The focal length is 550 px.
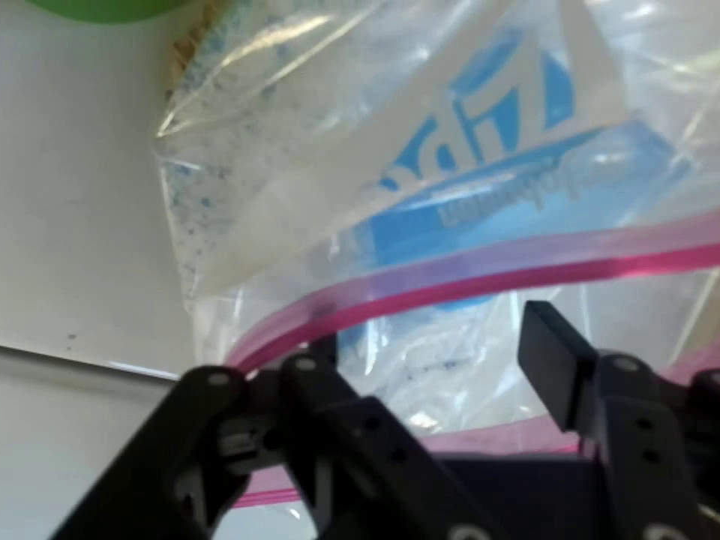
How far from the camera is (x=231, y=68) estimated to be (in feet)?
0.550

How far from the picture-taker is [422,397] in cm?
23.3

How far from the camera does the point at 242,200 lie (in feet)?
0.597

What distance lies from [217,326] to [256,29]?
98mm

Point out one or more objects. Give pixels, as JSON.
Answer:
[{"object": "clear zip bag", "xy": [310, 172]}]

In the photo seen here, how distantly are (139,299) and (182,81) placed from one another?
0.071 meters

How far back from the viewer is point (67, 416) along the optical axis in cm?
17.7

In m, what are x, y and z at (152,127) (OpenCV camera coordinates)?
(-0.063, -0.043, 0.164)

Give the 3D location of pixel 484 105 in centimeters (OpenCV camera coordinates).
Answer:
(4.4, -5.9, 19.9)

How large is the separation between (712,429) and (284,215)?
130 millimetres

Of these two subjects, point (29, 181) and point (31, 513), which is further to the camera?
point (31, 513)

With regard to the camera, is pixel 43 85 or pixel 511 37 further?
pixel 511 37

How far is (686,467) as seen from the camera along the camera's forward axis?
88 mm

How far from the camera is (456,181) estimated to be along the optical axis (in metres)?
0.201

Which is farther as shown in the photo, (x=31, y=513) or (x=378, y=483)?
(x=31, y=513)

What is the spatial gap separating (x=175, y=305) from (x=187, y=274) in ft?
0.038

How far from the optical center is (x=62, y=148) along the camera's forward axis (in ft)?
0.509

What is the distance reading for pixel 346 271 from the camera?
0.634ft
